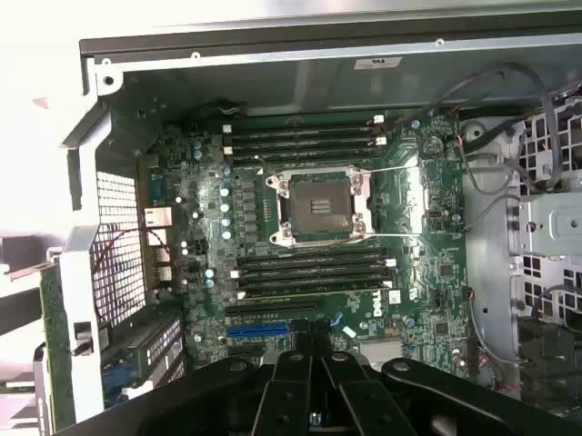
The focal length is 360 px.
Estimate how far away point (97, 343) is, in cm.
20.3
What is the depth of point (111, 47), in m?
0.20
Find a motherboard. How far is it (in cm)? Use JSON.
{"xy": [316, 215], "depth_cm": 35.0}
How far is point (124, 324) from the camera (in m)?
0.27
